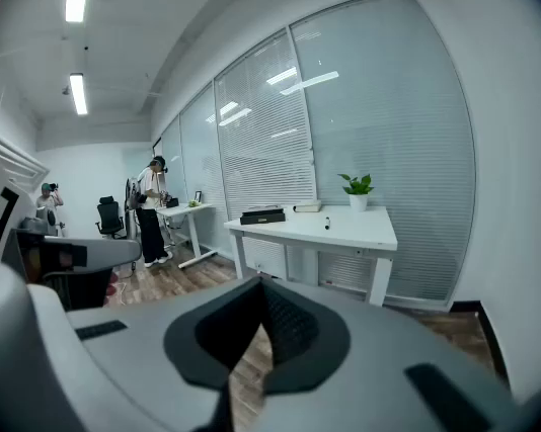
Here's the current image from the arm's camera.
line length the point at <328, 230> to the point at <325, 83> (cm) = 105.4
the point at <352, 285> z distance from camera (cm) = 112.3
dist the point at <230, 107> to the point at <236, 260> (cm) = 155.0
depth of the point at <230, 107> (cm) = 140.2
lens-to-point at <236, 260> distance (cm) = 91.7
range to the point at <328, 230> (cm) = 58.6
